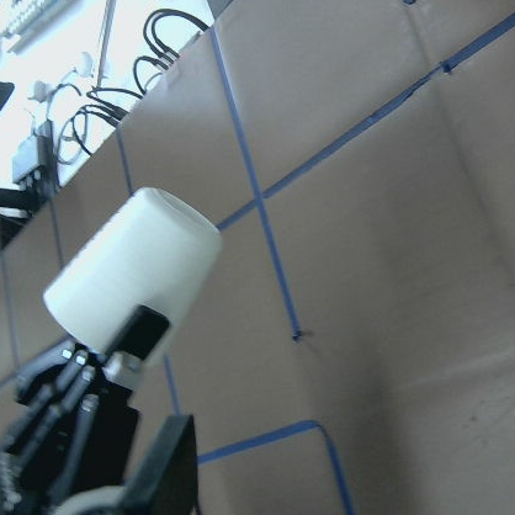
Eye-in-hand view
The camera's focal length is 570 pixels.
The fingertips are 11.6 inches off the work surface.
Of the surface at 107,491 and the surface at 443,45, the surface at 107,491 is higher.
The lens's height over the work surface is 16.7 inches.
